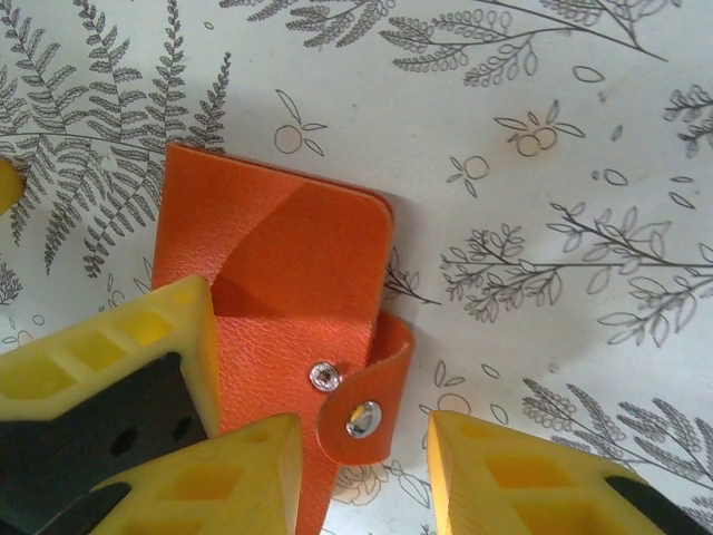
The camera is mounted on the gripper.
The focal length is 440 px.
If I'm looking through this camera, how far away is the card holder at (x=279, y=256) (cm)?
11.8
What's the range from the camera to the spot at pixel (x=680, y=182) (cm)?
9.3
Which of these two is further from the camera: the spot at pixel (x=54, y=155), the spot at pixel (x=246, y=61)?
spot at pixel (x=54, y=155)
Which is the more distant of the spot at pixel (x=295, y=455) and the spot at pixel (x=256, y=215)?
spot at pixel (x=256, y=215)
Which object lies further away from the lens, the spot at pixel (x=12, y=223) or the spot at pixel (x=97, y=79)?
spot at pixel (x=12, y=223)
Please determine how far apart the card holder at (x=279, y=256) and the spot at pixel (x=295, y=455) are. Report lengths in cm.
5.2
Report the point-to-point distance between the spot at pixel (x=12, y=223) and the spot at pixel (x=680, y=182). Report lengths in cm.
21.6
